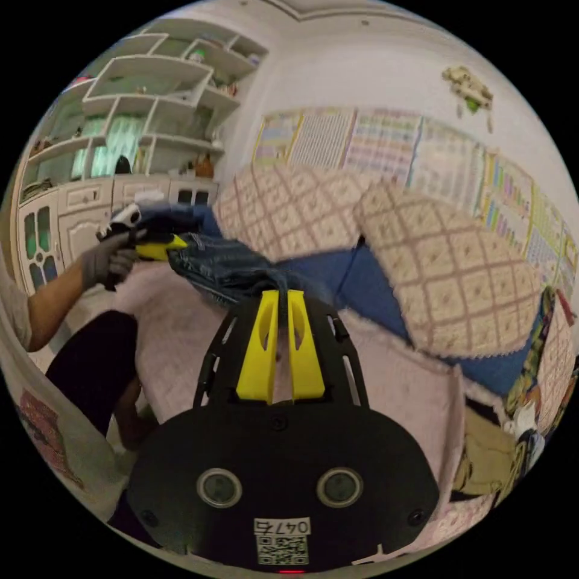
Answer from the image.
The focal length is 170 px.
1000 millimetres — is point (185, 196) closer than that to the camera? no
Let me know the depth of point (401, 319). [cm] 67.7 centimetres
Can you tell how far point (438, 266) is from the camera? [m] 0.597 metres
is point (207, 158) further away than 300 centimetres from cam no
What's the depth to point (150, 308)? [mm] 496 millimetres
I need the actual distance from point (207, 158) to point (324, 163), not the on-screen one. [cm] 148.7 centimetres
